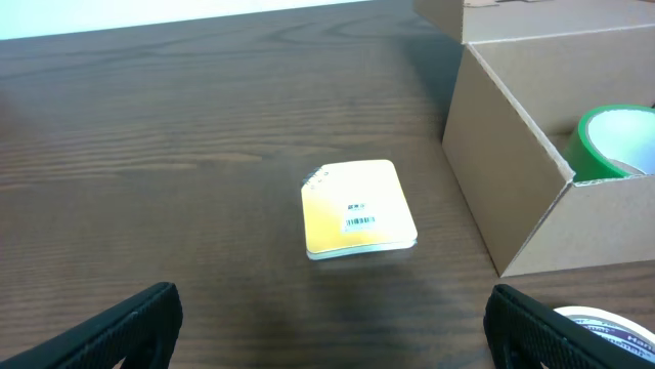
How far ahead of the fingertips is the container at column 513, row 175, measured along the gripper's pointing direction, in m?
0.107 meters
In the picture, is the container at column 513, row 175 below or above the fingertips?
above
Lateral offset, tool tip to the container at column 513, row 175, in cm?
10.9 centimeters right
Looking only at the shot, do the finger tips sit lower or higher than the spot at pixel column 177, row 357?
higher
